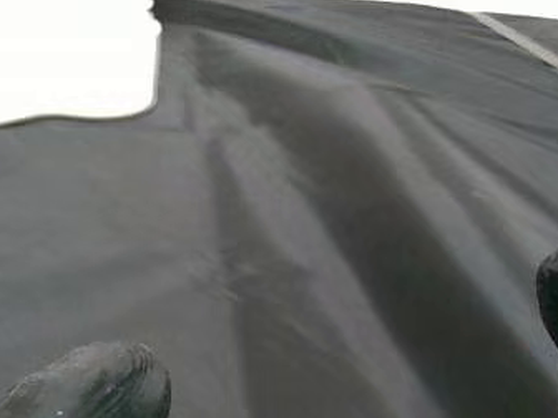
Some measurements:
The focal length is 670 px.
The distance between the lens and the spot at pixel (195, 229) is 8.5 in.
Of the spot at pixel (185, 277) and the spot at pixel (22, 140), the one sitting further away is the spot at pixel (22, 140).
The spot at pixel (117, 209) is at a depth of 8.6 in.
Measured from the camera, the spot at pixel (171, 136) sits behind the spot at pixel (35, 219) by 2.6 in.
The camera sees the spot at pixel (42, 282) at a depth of 7.1 in.
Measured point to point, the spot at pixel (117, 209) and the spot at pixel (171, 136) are 2.4 in apart.
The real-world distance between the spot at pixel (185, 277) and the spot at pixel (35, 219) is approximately 2.0 in.
